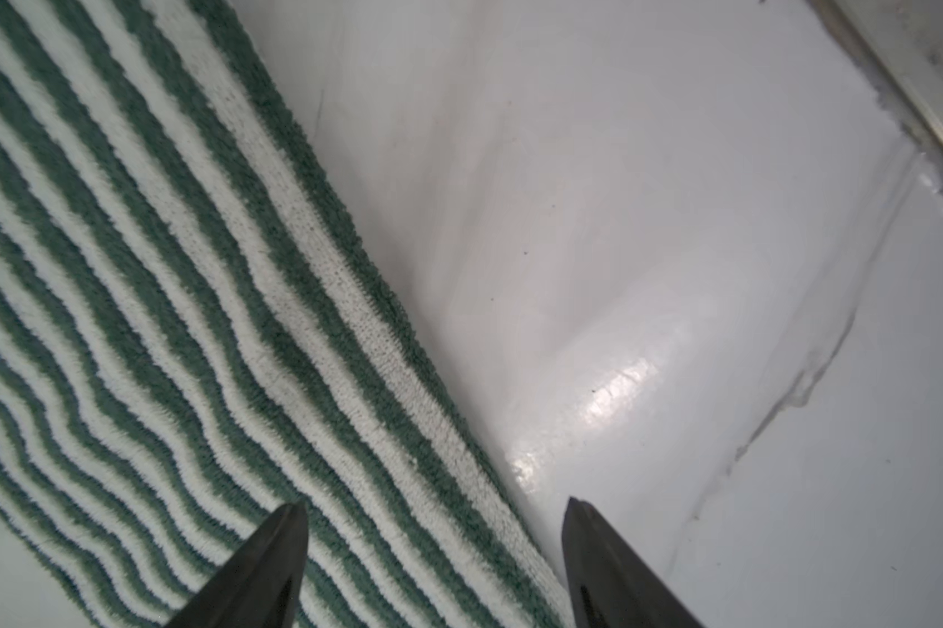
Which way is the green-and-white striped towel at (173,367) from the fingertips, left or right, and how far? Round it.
Left 0.10 m.

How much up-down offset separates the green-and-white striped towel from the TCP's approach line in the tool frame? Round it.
Up 0.01 m.

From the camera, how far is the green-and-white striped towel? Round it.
0.13 m.

